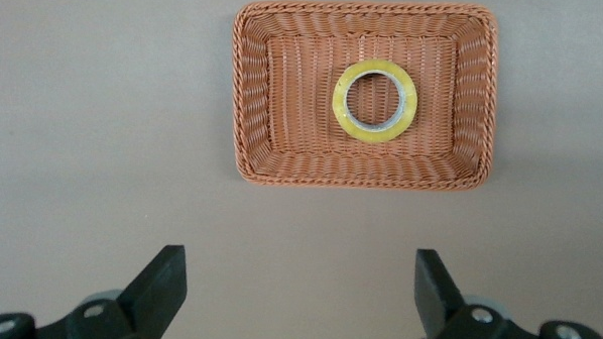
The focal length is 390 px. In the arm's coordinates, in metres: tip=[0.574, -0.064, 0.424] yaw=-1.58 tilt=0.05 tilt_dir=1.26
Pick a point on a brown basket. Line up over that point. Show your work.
Brown basket: at (294, 47)
Spot straight below the gripper: (333, 143)
Gap right in the picture ≈ -0.052 m
Gap up in the picture ≈ 0.141 m
Picture right, in the arm's axes = (cos(yaw), sin(yaw)) = (cos(-1.58), sin(-1.58)) = (-0.009, -1.000)
Picture up, in the arm's axes = (-sin(yaw), cos(yaw)) = (1.000, -0.009)
Move = gap right × picture right + gap up × picture up = -0.052 × (-0.009, -1.000) + 0.141 × (1.000, -0.009) = (0.141, 0.051) m
Goal = tip + move = (0.574, -0.064) + (0.141, 0.051) = (0.715, -0.013) m
Distance to move = √(0.141² + 0.051²) = 0.150 m
Already lined up (within 0.02 m)? 0.150 ≥ 0.02, so no
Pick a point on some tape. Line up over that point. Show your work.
Tape: at (381, 132)
Spot straight below the gripper: (333, 143)
Gap right in the picture ≈ 0.069 m
Gap up in the picture ≈ 0.018 m
Picture right, in the arm's axes = (cos(yaw), sin(yaw)) = (cos(-1.58), sin(-1.58)) = (-0.009, -1.000)
Picture up, in the arm's axes = (-sin(yaw), cos(yaw)) = (1.000, -0.009)
Move = gap right × picture right + gap up × picture up = 0.069 × (-0.009, -1.000) + 0.018 × (1.000, -0.009) = (0.017, -0.069) m
Goal = tip + move = (0.574, -0.064) + (0.017, -0.069) = (0.591, -0.133) m
Distance to move = √(0.017² + (-0.069)²) = 0.071 m
Already lined up (within 0.02 m)? 0.071 ≥ 0.02, so no
